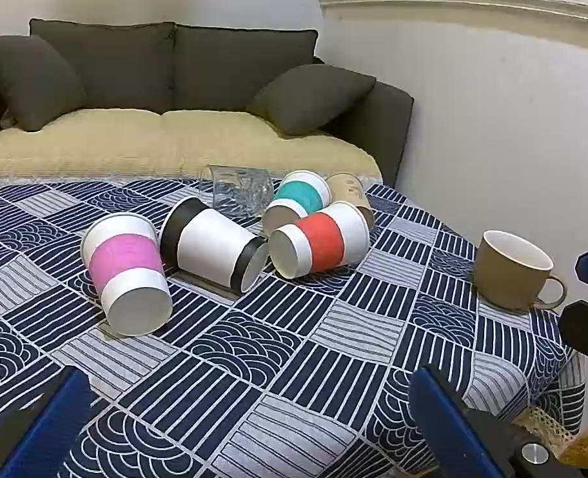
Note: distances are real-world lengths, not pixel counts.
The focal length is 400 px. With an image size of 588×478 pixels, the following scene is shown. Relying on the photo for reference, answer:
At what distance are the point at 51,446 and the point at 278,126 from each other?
1.114m

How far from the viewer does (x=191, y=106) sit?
133.9 centimetres

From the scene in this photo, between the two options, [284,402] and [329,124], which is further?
[329,124]

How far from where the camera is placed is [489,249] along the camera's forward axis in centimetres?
42.7

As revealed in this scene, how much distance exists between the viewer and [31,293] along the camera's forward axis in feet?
1.020

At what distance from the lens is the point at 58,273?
1.140ft

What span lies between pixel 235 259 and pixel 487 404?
0.890 ft

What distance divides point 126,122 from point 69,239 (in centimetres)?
73.1

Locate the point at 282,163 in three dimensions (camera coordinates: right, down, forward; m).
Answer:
(-0.028, -0.189, 0.990)

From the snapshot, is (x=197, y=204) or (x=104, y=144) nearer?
(x=197, y=204)

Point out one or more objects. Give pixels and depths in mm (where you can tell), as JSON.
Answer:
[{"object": "black-and-white cup", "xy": [215, 245], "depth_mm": 358}, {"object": "pink-banded cup", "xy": [126, 271], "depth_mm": 281}, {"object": "clear glass", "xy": [241, 191]}, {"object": "red-banded cup", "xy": [320, 240], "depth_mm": 402}, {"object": "dark grey sofa", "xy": [159, 111]}, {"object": "patterned table", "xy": [185, 395], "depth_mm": 249}]

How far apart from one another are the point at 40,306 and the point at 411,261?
1.412ft

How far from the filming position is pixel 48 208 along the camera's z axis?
1.540 feet

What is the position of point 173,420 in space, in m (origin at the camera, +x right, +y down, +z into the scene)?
(-0.076, 0.116, 0.229)

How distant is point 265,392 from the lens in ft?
0.888

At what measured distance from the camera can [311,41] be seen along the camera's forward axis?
1385mm

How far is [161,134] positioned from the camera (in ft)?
3.298

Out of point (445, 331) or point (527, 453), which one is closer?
point (527, 453)
